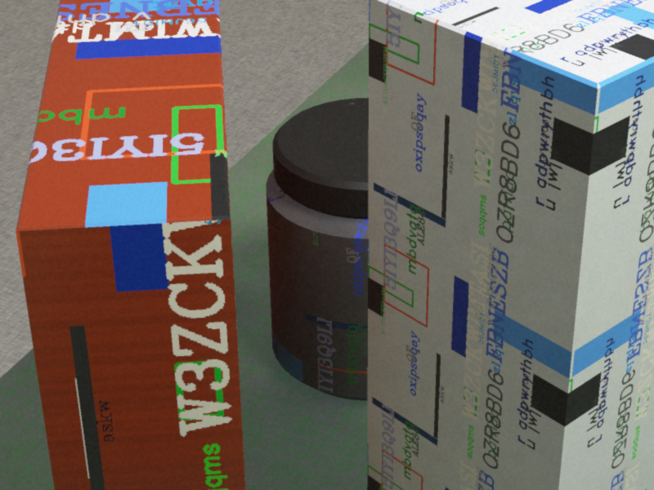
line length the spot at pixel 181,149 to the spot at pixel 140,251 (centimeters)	3.9
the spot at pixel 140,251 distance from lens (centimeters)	35.9
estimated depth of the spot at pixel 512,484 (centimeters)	37.1
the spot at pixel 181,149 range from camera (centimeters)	38.6
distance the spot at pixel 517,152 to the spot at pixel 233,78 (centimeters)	194.5
